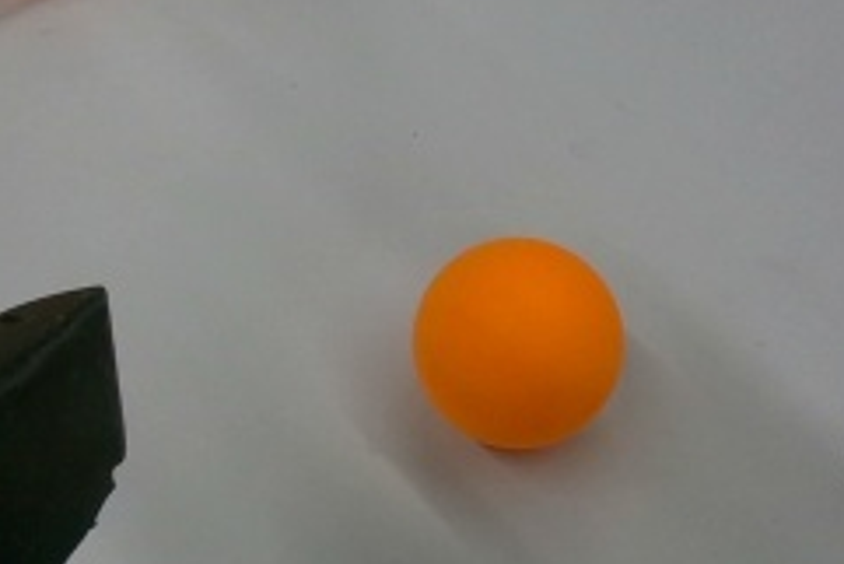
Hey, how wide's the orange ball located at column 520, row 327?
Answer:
3.8 centimetres.
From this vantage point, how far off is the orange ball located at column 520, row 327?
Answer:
12.9 centimetres.
